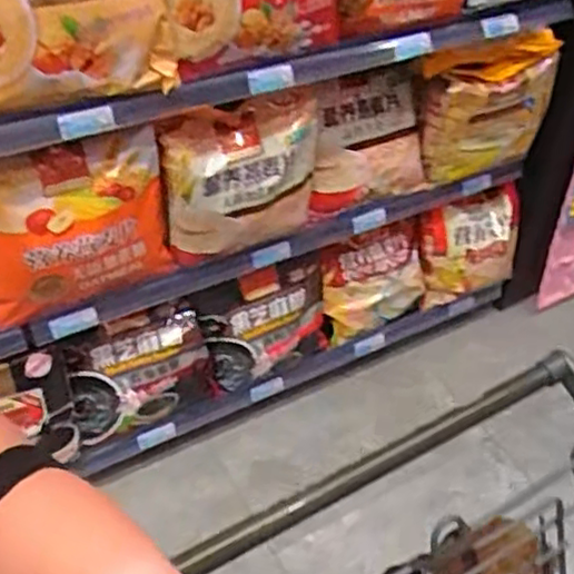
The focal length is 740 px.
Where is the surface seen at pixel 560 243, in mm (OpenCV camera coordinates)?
(705, -113, 1893)

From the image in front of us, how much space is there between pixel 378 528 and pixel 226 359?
0.49 m

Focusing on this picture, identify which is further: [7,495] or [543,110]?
[543,110]

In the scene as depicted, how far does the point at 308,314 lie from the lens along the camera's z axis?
66.42 inches

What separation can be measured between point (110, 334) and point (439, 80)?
32.75 inches

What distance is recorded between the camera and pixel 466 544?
68.6 centimetres

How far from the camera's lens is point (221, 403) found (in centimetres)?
169.5

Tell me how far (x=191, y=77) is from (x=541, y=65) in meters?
0.71

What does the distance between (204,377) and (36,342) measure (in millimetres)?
405

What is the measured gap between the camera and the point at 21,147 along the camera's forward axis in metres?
1.12

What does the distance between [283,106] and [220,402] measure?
0.71 meters

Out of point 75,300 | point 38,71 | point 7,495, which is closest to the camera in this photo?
point 7,495

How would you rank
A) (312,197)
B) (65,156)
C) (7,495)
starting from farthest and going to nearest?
1. (312,197)
2. (65,156)
3. (7,495)

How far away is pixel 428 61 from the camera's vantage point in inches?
55.18

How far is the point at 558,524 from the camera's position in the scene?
2.441 ft

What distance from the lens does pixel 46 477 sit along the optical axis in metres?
0.38

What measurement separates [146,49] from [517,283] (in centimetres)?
131.3

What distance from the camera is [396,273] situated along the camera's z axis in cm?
174.4

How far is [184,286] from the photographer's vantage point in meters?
1.49

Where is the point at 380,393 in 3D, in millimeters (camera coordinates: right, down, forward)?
(233, 262, 1839)

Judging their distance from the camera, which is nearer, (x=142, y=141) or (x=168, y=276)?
(x=142, y=141)

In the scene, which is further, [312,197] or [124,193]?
[312,197]

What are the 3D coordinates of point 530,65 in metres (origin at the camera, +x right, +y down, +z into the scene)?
(0.480, -0.438, 1.435)
